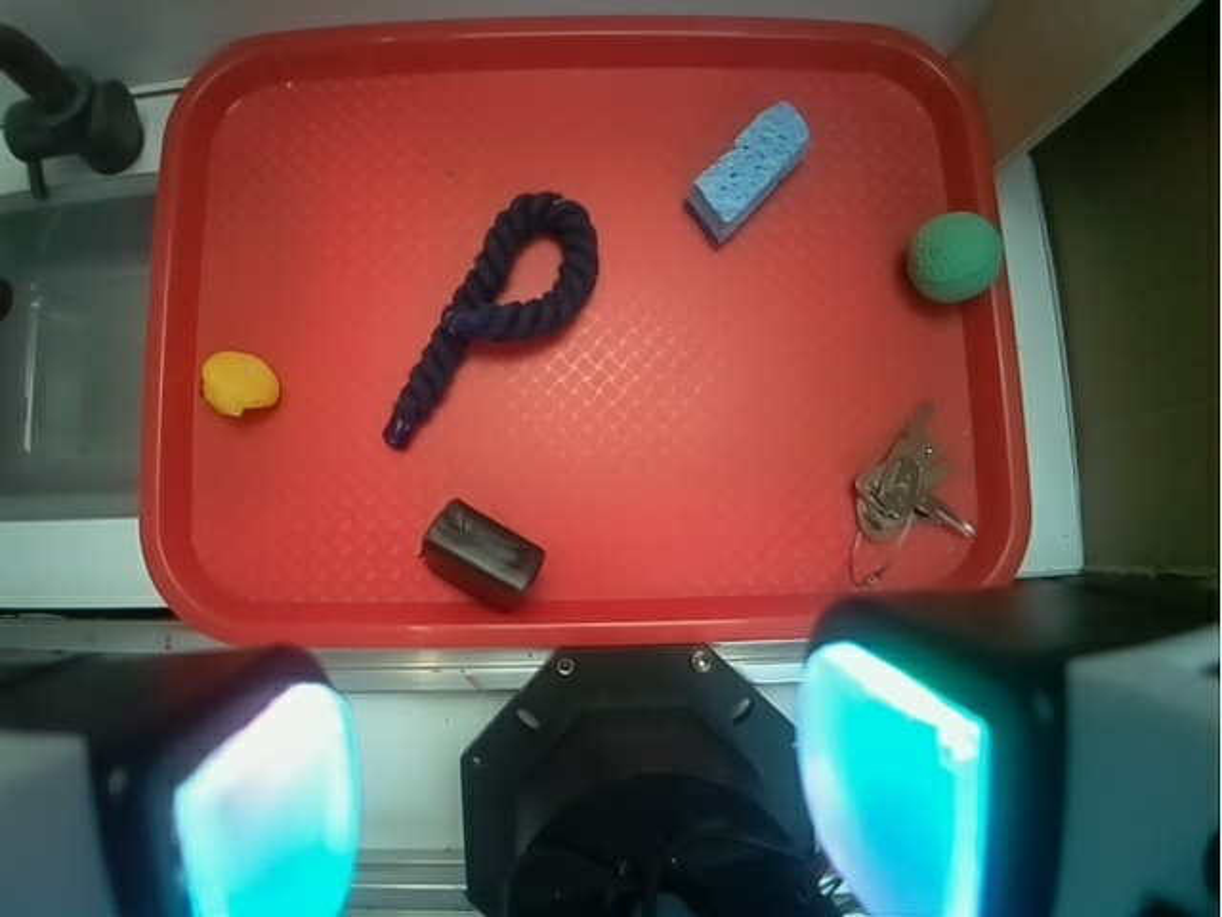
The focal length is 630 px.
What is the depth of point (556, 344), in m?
0.297
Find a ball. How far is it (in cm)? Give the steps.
Position in the image: (953, 258)
Endpoints: (907, 258), (1001, 258)
Span in the image = 1001 - 907 = 94 px
Physical span ≈ 4.0 cm
Distance = focal length * physical span / span in the image = 630 * 4.0 / 94 = 26.8 cm
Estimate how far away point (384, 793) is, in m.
0.280
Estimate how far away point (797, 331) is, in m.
0.300
